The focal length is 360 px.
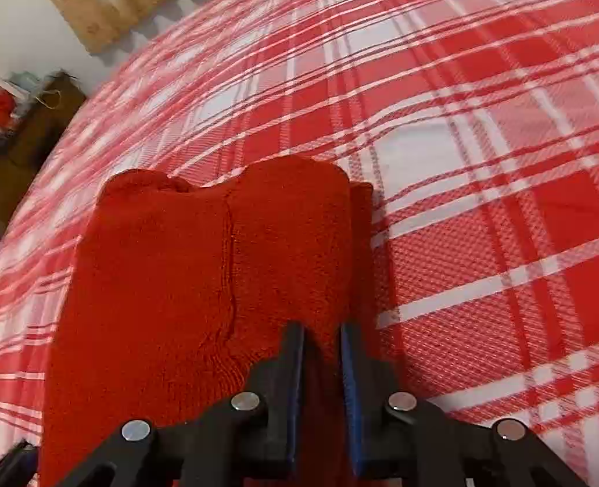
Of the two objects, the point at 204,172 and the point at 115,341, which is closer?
the point at 115,341

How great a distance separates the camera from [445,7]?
24.3 cm

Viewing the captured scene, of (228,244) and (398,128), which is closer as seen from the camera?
(228,244)

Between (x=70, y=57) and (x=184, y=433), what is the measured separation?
2.69 meters

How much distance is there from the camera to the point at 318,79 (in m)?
0.27

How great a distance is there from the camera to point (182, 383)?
131 mm

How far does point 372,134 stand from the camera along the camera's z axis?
200mm

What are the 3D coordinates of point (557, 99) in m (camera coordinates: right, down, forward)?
(0.138, -0.078, 0.143)

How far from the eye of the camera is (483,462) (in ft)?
0.20

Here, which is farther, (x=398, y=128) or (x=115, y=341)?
(x=398, y=128)

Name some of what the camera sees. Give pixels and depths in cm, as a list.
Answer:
- red garment (175, 280): 16.1 cm
- cluttered wooden cabinet (19, 152): 153.5 cm

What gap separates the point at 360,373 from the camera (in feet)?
0.29

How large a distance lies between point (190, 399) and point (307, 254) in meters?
0.08

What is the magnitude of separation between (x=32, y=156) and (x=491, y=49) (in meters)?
2.29

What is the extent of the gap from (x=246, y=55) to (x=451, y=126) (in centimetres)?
31.1

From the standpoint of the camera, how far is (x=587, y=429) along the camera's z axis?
0.248 ft

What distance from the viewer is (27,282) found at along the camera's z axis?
41.8cm

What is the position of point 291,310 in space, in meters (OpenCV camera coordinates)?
(-0.003, 0.025, 0.133)
